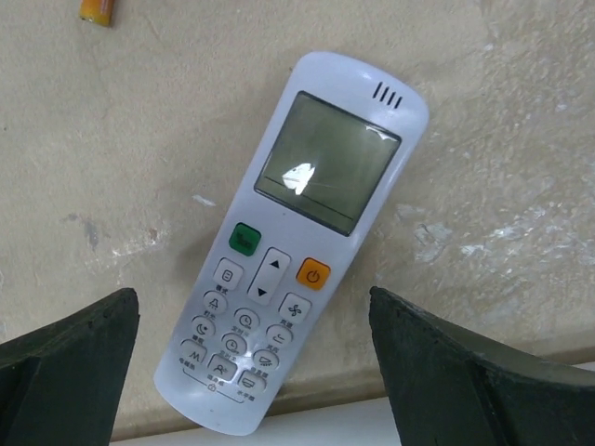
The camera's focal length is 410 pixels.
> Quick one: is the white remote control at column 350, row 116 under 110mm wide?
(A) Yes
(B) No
A
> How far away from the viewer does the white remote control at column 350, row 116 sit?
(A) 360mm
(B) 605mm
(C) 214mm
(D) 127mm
D
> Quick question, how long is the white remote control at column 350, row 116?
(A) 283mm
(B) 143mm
B
